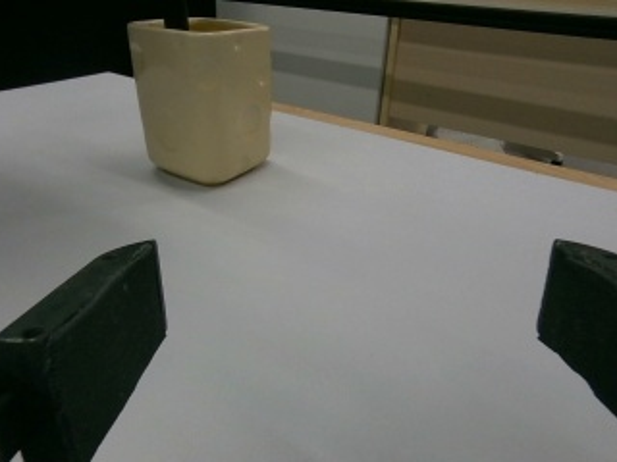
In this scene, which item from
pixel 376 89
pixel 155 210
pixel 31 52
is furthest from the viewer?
pixel 376 89

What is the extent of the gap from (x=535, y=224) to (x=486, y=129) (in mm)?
1211

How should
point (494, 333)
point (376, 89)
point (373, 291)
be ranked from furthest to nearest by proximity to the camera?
1. point (376, 89)
2. point (373, 291)
3. point (494, 333)

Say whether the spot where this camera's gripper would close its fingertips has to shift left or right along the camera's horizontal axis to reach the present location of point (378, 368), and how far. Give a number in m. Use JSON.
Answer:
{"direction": "right", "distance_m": 0.020}

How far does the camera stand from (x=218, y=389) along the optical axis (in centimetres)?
17.0

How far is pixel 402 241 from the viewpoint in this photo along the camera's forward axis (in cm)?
27.0

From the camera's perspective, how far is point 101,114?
0.47 metres

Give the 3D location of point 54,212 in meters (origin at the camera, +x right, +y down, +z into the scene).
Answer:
(-0.171, -0.012, 0.284)

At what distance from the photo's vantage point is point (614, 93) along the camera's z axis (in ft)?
3.74

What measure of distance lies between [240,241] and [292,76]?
58.94 inches

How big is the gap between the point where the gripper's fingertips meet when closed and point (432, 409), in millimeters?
92

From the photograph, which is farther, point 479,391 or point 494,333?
point 494,333

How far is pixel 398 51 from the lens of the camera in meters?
1.41

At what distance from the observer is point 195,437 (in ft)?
0.50

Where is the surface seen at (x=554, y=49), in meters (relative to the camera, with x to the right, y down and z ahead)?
(0.698, -0.517, 1.168)

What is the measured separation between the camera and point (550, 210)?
313mm

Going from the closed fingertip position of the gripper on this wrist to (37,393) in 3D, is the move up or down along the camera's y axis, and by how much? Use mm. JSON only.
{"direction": "down", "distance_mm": 16}

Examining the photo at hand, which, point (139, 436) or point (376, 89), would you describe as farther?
point (376, 89)

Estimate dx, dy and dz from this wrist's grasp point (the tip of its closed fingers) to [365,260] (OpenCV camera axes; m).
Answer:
(0.023, 0.011, 0.138)

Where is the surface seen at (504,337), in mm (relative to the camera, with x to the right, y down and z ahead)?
(94, 52, 200)

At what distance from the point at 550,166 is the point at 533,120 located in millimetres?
989

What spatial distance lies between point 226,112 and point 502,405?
243 mm

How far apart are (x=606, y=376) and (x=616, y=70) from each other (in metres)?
1.38

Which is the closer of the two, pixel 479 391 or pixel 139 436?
pixel 139 436

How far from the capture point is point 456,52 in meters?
1.32

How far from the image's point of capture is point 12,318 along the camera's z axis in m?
0.20

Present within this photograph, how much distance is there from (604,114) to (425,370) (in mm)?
1337
